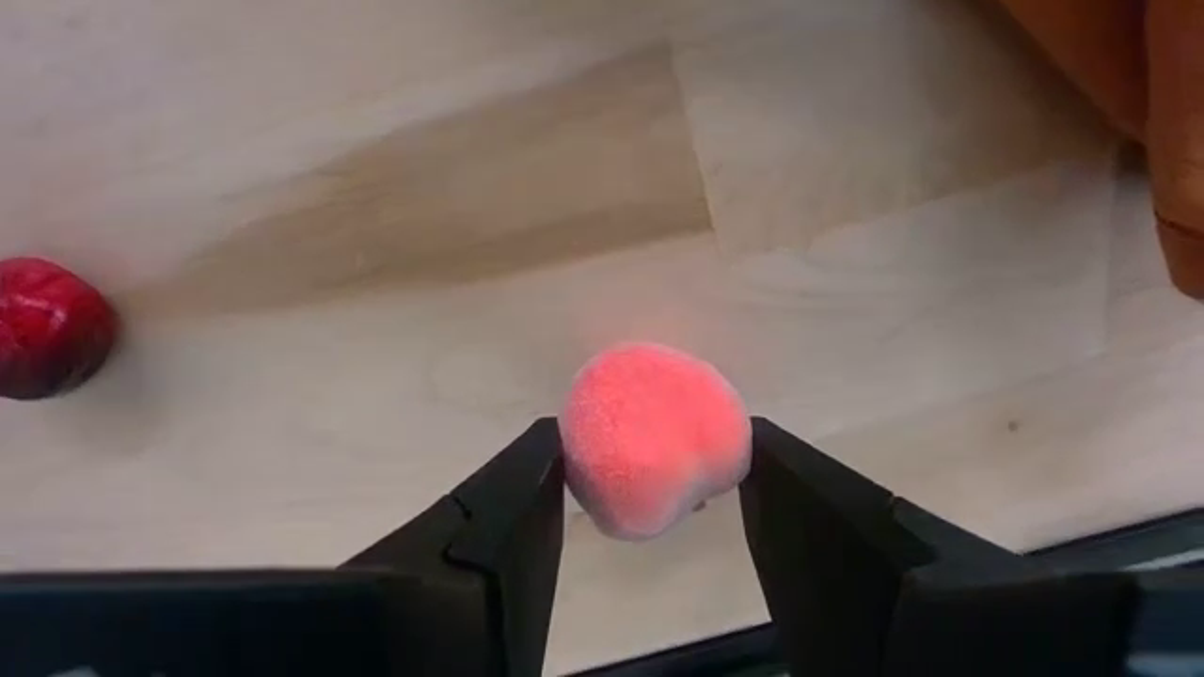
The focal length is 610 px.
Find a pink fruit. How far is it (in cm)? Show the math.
Location: (653, 437)
Edge pixels: (599, 353), (695, 508)
Size in pixels = √((695 − 599)² + (508 − 353)²) = 182 px
Actual size ≈ 3.0 cm
Distance = focal length × actual size / size in pixels = 610 × 3.0 / 182 = 10.1 cm
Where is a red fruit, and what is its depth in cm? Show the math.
Location: (47, 328)
Edge pixels: (60, 267), (60, 392)
Size in pixels = 392 − 267 = 125 px
Actual size ≈ 2.0 cm
Distance = focal length × actual size / size in pixels = 610 × 2.0 / 125 = 9.8 cm
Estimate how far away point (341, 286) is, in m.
0.107
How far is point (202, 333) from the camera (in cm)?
11.0
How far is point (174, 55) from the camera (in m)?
0.090
